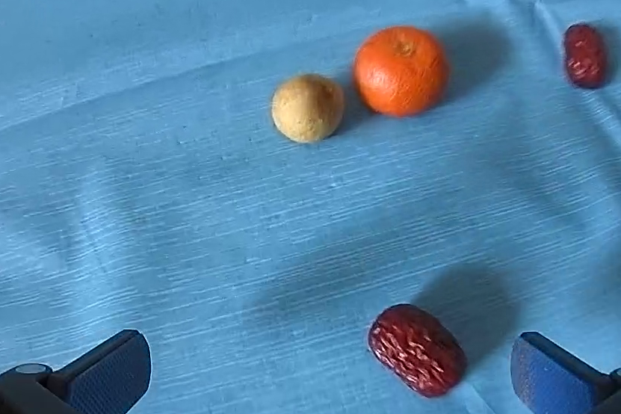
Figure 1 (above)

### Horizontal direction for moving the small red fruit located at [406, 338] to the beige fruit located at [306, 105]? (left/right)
Left

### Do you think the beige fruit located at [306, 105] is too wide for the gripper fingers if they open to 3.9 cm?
Nope

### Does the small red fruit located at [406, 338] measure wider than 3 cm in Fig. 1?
Nope

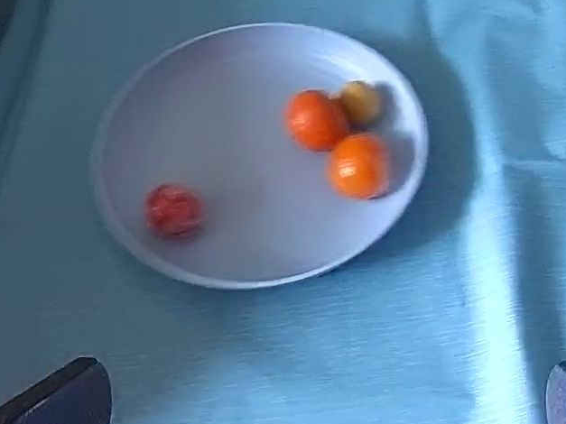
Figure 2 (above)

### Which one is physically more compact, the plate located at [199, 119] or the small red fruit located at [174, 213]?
The small red fruit

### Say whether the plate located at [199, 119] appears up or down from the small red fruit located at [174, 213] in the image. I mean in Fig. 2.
Up

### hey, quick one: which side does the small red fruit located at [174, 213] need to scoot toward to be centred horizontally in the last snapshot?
Right

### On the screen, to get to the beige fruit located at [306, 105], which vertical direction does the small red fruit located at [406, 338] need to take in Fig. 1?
Up

